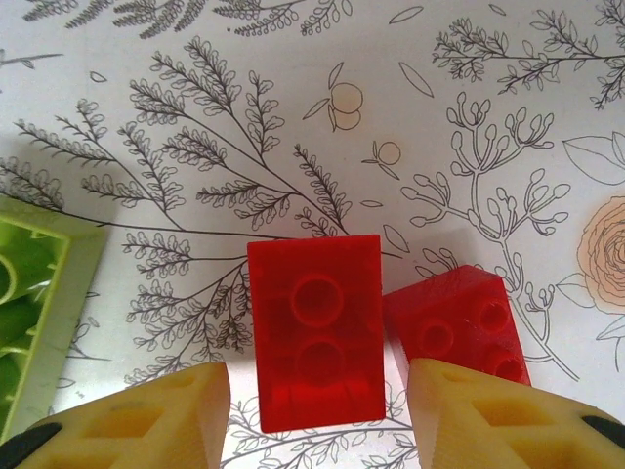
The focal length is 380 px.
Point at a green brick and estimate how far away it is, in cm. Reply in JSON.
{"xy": [29, 313], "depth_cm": 9.7}
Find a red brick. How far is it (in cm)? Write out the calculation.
Pixel: (316, 332)
Edge pixels: (313, 239), (326, 425)
Apparent span = √((326 - 313)² + (425 - 239)²) = 186 px
True span ≈ 4.7 cm
Depth = focal length · true span / apparent span = 380 · 4.7 / 186 = 9.6 cm
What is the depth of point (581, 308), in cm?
12.6
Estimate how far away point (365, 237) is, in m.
0.092
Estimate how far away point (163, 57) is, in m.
0.104
